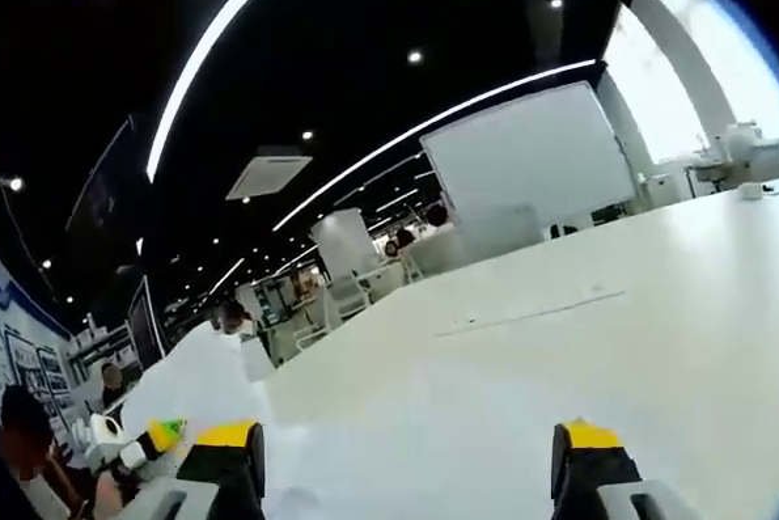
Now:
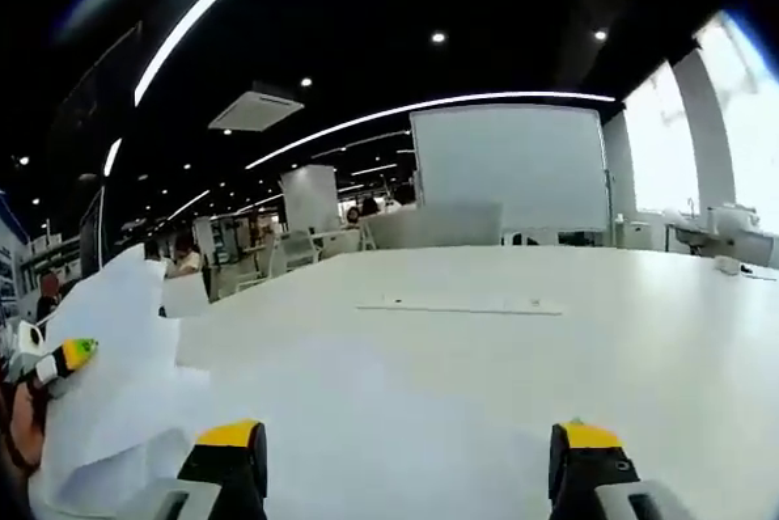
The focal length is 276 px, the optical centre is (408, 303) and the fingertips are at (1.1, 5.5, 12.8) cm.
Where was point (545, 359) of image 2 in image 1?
[616, 341]
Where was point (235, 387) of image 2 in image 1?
[339, 437]
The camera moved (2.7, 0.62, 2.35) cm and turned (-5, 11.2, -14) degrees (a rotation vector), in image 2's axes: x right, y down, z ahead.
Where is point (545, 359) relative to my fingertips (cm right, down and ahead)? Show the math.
Match in image 1: (616, 341)
Lens distortion: too large to triangulate
Depth ~ 22.6 cm
Right of the camera ~ 12.5 cm
Down from the camera ~ 5.1 cm
From the fingertips = (right, down, depth) - fingertips = (12.5, 5.1, 22.6) - (1.1, 5.5, 12.8) = (11.4, -0.4, 9.8) cm
Would closing now pinch that exact spot? no
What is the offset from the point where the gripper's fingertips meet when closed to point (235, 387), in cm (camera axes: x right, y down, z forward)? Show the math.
Match in image 1: (339, 437)
Lens distortion: too large to triangulate
Depth ~ 23.3 cm
Right of the camera ~ -17.7 cm
Down from the camera ~ 8.5 cm
From the fingertips = (right, down, depth) - fingertips = (-17.7, 8.5, 23.3) - (1.1, 5.5, 12.8) = (-18.8, 3.0, 10.5) cm
Would closing now pinch that exact spot? no
